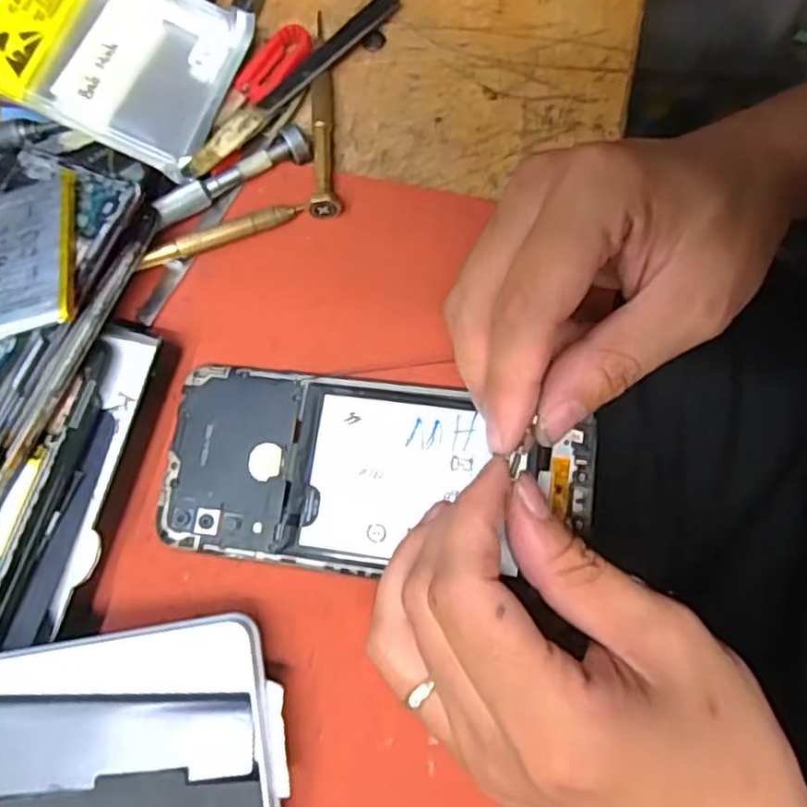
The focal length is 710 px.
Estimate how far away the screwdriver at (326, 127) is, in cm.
31.5
